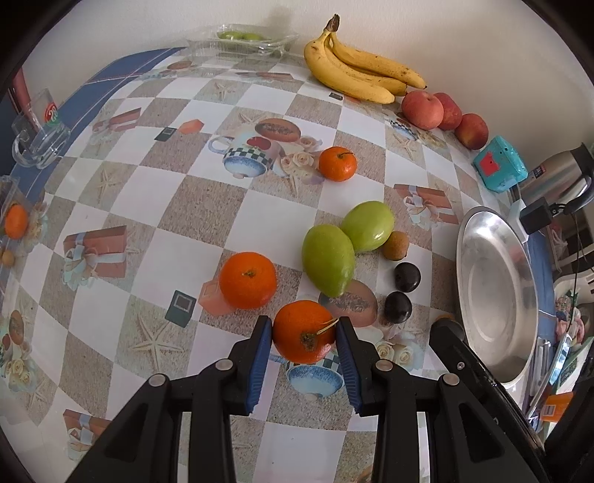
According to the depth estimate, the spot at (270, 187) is 20.0 centimetres from the camera.
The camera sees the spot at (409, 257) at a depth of 20.6 centimetres.
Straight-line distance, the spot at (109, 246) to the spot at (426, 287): 30.1 centimetres.
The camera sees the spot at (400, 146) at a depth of 25.8 centimetres.
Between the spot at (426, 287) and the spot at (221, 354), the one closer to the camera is the spot at (221, 354).
